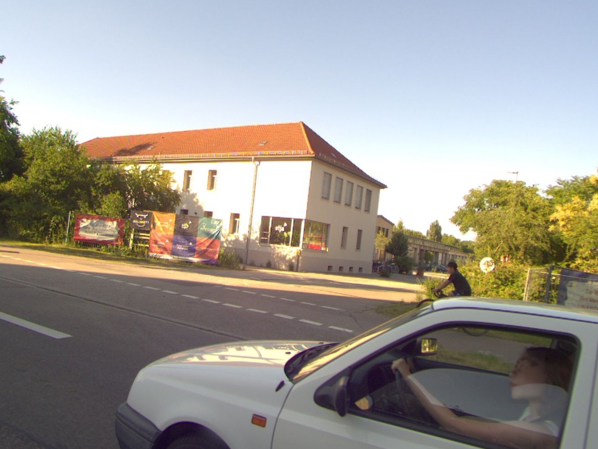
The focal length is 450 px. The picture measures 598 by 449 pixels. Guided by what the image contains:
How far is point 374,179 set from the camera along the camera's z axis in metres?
43.1

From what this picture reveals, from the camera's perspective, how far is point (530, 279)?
55.5 ft

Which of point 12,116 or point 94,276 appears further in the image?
point 12,116

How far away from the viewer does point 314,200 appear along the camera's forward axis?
34.4 metres

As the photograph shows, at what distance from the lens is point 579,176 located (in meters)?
26.8

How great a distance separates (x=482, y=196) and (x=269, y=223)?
17623 mm

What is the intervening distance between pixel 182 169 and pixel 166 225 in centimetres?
1676

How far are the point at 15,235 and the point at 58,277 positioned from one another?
14613 millimetres

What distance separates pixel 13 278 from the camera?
1083 centimetres

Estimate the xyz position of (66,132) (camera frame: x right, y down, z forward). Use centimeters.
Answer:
(-1508, -576, 2827)

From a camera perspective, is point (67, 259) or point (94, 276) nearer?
point (94, 276)

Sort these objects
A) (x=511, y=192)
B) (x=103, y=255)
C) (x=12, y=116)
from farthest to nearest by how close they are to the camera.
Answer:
(x=12, y=116)
(x=511, y=192)
(x=103, y=255)

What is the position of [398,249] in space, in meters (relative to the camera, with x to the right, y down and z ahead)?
(11.70, 2.93, 54.84)

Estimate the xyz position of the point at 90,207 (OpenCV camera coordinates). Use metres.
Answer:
(-12.99, -1.05, 27.06)

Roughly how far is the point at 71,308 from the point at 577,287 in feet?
42.6

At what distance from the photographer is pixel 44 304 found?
7976 millimetres

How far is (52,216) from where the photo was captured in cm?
2444

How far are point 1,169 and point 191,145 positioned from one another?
18.1 m

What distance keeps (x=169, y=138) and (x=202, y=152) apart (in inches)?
397

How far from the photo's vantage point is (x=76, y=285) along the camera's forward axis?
36.1ft

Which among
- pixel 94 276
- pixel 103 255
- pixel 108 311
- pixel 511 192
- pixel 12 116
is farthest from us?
pixel 12 116

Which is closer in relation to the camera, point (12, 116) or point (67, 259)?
point (67, 259)

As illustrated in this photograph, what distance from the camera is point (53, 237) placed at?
23.6 meters
